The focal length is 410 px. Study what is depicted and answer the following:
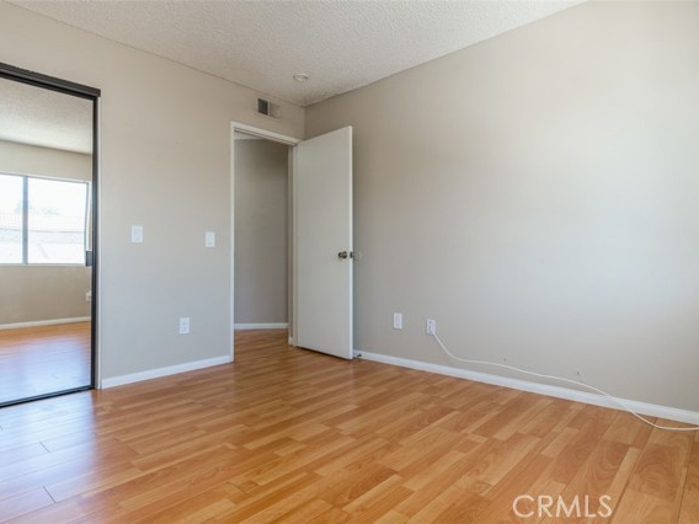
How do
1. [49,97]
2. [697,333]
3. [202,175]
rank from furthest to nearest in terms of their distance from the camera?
[202,175], [49,97], [697,333]

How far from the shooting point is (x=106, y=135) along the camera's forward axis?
9.46 feet

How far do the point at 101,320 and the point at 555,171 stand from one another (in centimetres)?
323

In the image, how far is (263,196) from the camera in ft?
17.5

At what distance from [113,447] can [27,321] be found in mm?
1351

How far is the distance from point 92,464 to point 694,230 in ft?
10.4

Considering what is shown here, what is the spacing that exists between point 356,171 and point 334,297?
119cm

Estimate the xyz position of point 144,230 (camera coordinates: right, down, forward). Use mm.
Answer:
(-1536, -235, 3076)

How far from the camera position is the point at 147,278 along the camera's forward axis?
3091 millimetres

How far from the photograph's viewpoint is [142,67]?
307 cm

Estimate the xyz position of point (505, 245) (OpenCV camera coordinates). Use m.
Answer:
(1.09, -0.12, 2.86)

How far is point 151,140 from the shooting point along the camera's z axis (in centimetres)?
311

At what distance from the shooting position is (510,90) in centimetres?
284

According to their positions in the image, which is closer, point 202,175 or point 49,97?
point 49,97

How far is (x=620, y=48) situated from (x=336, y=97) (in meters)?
2.36

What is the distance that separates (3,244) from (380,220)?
2.67 m

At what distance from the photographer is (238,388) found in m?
2.87

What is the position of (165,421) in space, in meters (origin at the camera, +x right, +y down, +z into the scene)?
(-1.02, 0.88, 2.27)

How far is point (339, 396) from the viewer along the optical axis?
2.67 meters

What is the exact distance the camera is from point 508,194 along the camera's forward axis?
2838mm

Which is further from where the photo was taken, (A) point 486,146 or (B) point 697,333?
(A) point 486,146

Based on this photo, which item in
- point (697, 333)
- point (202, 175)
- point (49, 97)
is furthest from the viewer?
point (202, 175)

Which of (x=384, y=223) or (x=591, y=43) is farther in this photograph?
(x=384, y=223)
